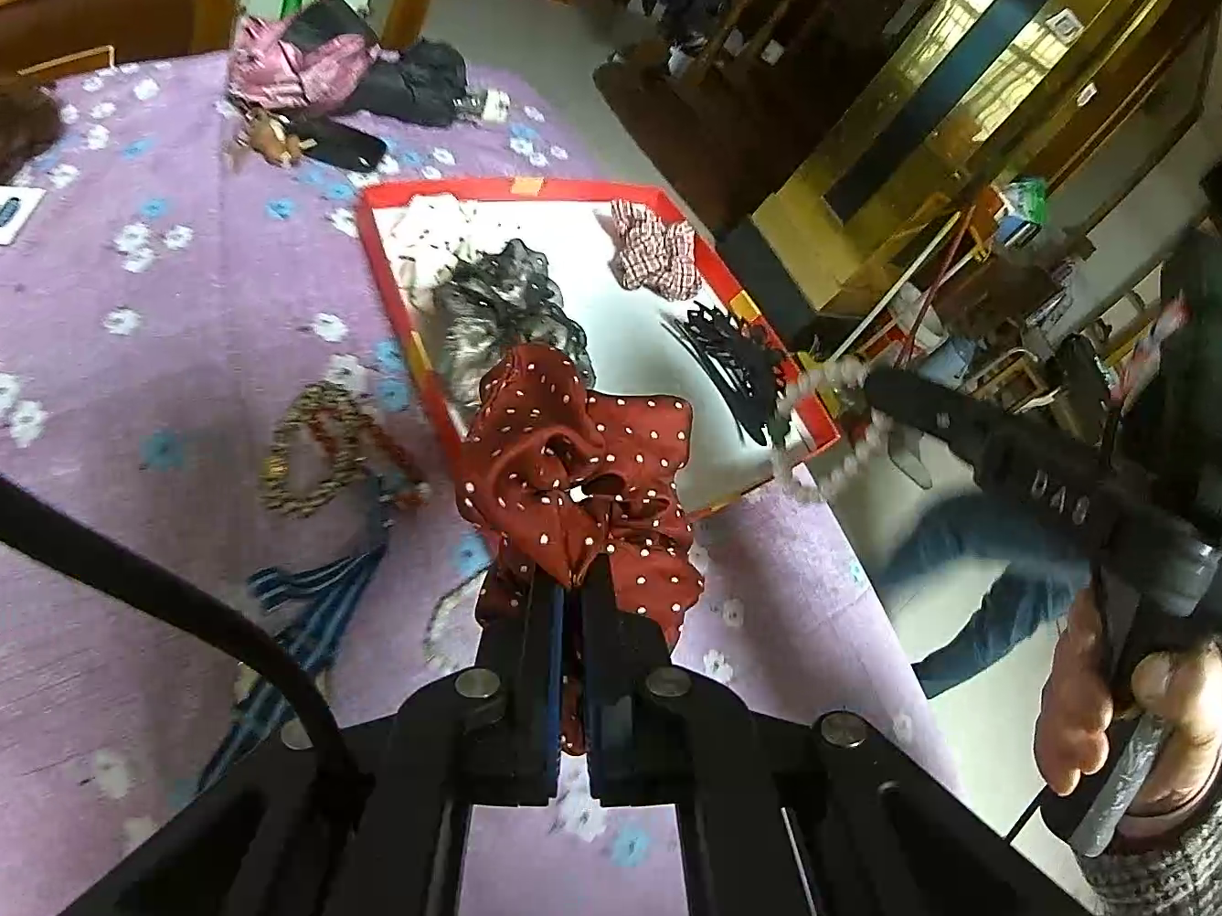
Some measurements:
### A rangefinder aimed at the dark red polka-dot scrunchie at (579, 463) accidentally measured the grey scrunchie at (505, 308) instead. Is the resulting reading for the dark red polka-dot scrunchie at (579, 463) too low or too high?
Too high

### Which side of the plaid scrunchie at (656, 253) is the white scrunchie at (432, 221) not on, left or right?
Right

### In a depth visualization where nearer surfaces are drawn brighter, which would appear darker, the dark red polka-dot scrunchie at (579, 463) or the white scrunchie at (432, 221)?
The white scrunchie

